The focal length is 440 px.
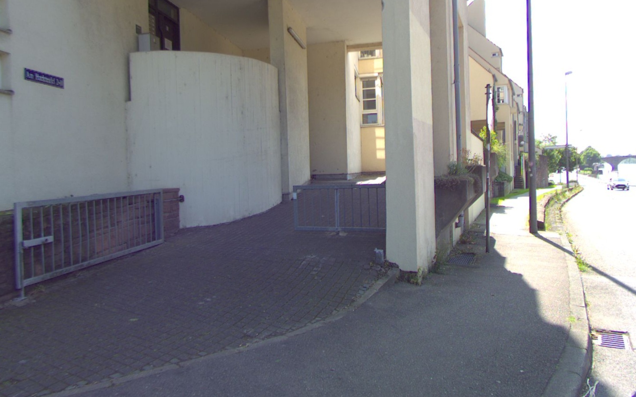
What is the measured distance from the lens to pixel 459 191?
271 inches

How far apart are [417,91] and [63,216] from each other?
15.1 ft

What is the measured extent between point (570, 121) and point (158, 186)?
131 feet

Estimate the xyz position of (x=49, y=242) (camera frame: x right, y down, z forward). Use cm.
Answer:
(-300, 47, 479)

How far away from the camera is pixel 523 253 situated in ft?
27.0

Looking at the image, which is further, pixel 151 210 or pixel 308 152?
pixel 308 152

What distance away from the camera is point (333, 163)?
527 inches

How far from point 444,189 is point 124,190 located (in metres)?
4.88

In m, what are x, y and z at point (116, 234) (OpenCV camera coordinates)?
(-2.79, 0.48, 5.97)

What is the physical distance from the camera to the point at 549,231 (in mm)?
11629

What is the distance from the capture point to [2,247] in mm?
4258

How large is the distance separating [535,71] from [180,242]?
9.75 metres

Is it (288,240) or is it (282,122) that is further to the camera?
(282,122)

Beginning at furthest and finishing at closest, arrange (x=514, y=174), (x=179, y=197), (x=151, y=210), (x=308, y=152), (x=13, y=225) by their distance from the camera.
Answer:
1. (x=514, y=174)
2. (x=308, y=152)
3. (x=179, y=197)
4. (x=151, y=210)
5. (x=13, y=225)

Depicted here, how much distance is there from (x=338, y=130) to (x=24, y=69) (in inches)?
352

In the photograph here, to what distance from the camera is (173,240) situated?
706 cm

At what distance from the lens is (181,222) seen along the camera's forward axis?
7927 mm

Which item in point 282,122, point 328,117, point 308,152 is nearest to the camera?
point 282,122

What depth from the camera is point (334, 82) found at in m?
13.2

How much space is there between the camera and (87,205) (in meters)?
5.39

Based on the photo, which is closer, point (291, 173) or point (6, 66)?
point (6, 66)

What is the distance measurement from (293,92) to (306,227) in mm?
4284

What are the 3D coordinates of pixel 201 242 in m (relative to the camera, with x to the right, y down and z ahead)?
(-1.85, 0.67, 6.90)
